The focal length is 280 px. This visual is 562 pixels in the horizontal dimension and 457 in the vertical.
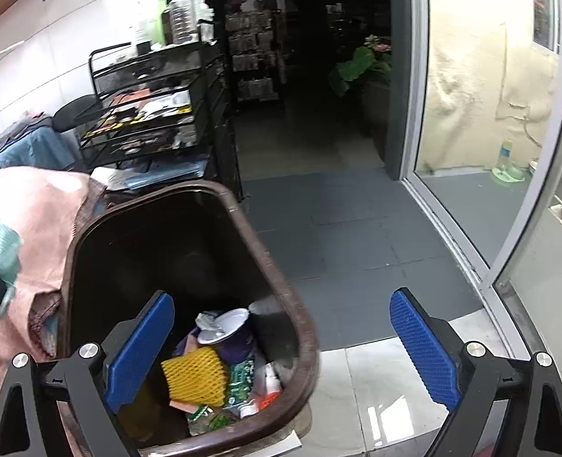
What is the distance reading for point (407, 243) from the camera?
3.686 feet

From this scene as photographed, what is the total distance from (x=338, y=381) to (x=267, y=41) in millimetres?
3121

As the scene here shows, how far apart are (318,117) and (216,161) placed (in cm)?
202.6

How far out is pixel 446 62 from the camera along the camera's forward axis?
1017mm

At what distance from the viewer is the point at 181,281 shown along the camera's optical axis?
0.411 m

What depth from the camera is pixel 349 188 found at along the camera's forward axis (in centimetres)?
149.0

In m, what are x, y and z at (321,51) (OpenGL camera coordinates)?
(0.495, 2.160, -2.899)

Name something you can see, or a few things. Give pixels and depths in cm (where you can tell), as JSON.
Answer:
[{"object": "purple paper cup", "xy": [231, 330], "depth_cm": 40.2}, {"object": "yellow foam fruit net", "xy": [195, 377]}]

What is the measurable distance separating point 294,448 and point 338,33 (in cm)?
346.6

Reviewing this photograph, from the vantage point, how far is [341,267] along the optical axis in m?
1.071

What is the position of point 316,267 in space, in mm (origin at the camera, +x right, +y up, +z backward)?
(138, -154, -1082)

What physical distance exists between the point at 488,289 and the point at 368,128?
168.1cm

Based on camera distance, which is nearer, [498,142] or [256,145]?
[498,142]

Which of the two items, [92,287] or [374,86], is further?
[374,86]

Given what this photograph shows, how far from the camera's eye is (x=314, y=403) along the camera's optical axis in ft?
2.174

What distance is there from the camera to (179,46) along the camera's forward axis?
0.578 m

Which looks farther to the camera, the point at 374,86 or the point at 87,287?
the point at 374,86

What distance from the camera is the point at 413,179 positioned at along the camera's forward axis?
1.384 m
